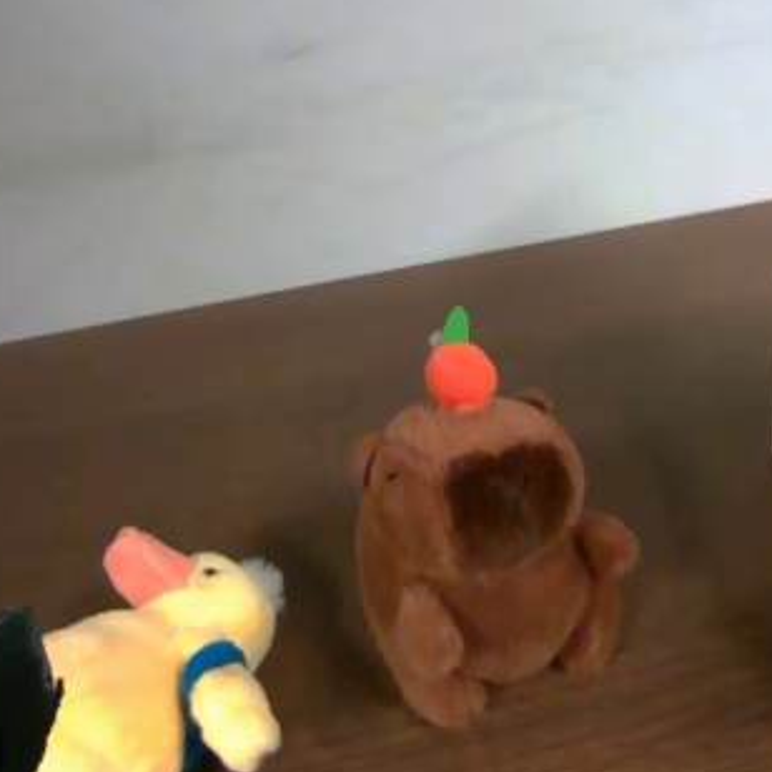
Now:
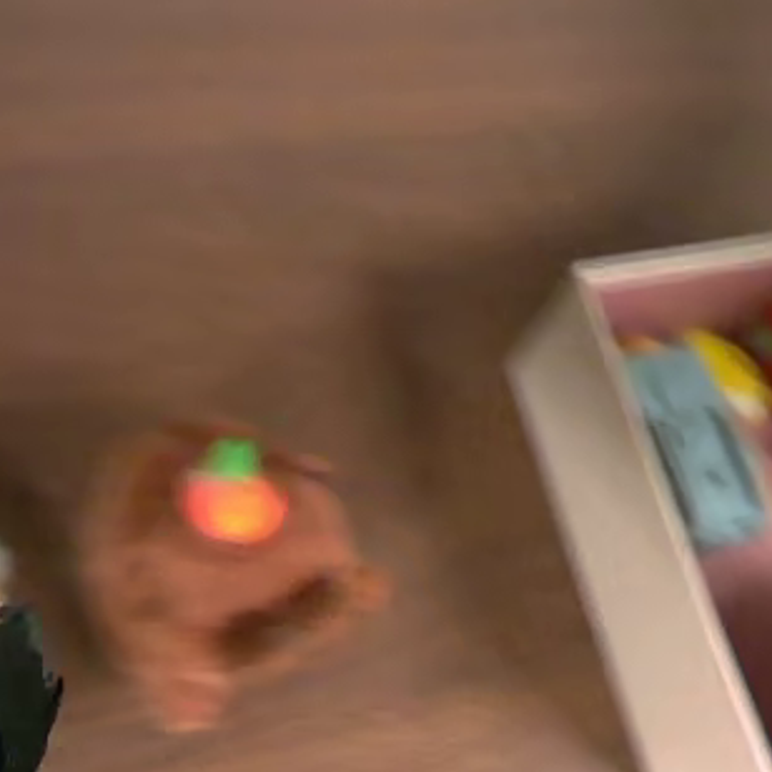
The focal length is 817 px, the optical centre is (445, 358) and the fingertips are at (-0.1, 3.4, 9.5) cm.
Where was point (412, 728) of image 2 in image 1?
[709, 767]
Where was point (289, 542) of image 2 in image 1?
[503, 403]
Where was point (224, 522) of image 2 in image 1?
[446, 377]
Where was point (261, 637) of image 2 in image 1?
[495, 505]
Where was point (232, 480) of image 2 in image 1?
[454, 345]
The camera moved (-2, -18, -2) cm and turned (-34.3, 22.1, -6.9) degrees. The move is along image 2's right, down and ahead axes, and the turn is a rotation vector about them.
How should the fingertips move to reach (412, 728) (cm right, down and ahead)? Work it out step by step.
In image 1: (709, 767)
Lens distortion: small
With the camera's turn undone = (709, 767) rotated by (34.3, -22.1, 6.9) degrees = (351, 245)
Shift in y = 245 - 728 = -483 px
Pixels from centre = 245 - 358 = -113 px
Depth = (focal length · move down - pixels from centre · move ahead) / shift = (817 · (-18) - (-113) · (-2)) / (-483) = (-14706 - 226) / (-483) = -14932 / (-483) = 30.9 cm
Right of the camera = (x - centre x) · depth / focal length = (412 - 445) · 30.9 / 817 = -1.2 cm
Down from the camera = (y - centre y) · depth / focal length = (728 - 358) · 30.9 / 817 = 14.0 cm
Offset = (right, down, depth) - fingertips = (-1.2, 14.0, 30.9) - (-0.1, 3.4, 9.5) = (-1.1, 10.6, 21.4) cm
Is that point where the fingertips would close? no
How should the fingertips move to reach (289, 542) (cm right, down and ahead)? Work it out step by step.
In image 1: (503, 403)
Lens distortion: small
With the camera's turn undone = (503, 403) rotated by (34.3, -22.1, 6.9) degrees = (179, -169)
Shift in y = -169 - 542 = -711 px
Pixels from centre = -169 - 358 = -527 px
Depth = (focal length · move down - pixels from centre · move ahead) / shift = (817 · (-18) - (-527) · (-2)) / (-711) = (-14706 - 1054) / (-711) = -15760 / (-711) = 22.2 cm
Right of the camera = (x - centre x) · depth / focal length = (289 - 445) · 22.2 / 817 = -4.2 cm
Down from the camera = (y - centre y) · depth / focal length = (542 - 358) · 22.2 / 817 = 5.0 cm
Offset = (right, down, depth) - fingertips = (-4.2, 5.0, 22.2) - (-0.1, 3.4, 9.5) = (-4.1, 1.6, 12.7) cm
Is that point where the fingertips would close? no
